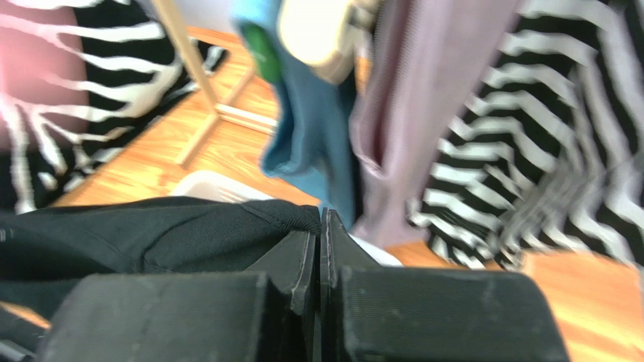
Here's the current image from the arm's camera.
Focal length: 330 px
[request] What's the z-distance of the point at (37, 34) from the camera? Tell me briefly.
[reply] 0.515 metres or so.
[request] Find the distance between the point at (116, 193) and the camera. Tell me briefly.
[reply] The depth is 0.598 metres.
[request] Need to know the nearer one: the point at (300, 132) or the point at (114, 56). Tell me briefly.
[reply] The point at (300, 132) is nearer the lens.
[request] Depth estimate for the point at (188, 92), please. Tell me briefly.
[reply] Depth: 0.714 metres.
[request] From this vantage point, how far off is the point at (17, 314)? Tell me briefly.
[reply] The point at (17, 314) sits about 0.503 metres away.
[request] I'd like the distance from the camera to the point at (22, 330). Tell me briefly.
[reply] It's about 0.493 metres away.
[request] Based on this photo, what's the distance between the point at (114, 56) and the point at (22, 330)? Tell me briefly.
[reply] It comes to 0.471 metres.
